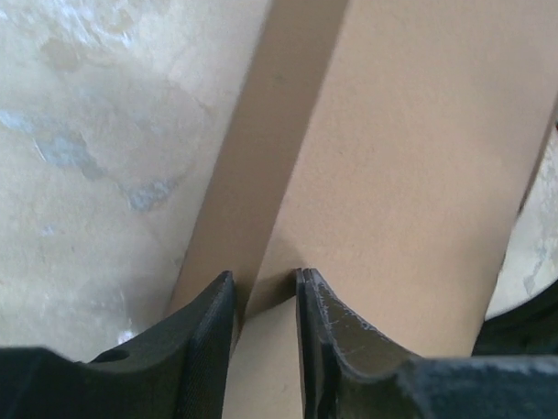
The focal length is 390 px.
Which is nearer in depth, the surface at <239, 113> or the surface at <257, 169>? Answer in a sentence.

I'd say the surface at <257, 169>.

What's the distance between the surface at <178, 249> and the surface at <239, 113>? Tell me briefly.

2.8 inches or so.

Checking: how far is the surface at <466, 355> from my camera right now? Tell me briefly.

Looks like 9.7 inches.

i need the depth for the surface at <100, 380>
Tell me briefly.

Around 1.8 inches.

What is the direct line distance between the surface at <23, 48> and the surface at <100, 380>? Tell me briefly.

5.5 inches or so.

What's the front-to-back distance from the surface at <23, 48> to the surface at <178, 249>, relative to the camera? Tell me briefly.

Approximately 1.9 inches.

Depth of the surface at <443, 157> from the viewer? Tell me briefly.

Looks like 7.3 inches.

